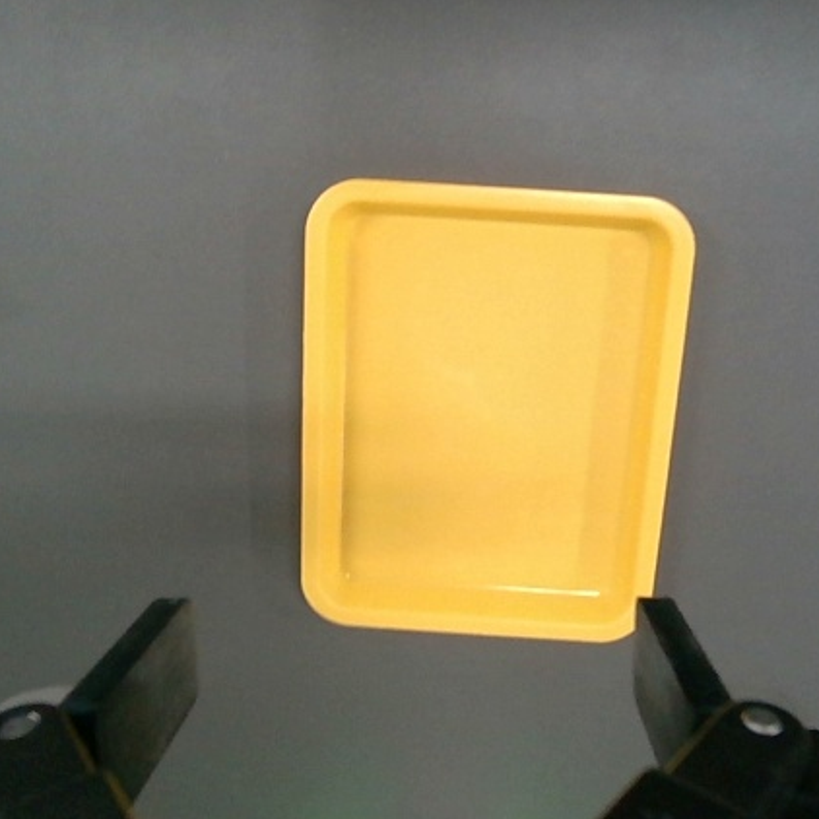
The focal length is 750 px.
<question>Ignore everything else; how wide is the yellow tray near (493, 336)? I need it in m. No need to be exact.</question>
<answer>Something like 0.26 meters.</answer>
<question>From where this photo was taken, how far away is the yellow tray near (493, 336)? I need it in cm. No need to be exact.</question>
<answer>I'd say 55 centimeters.</answer>
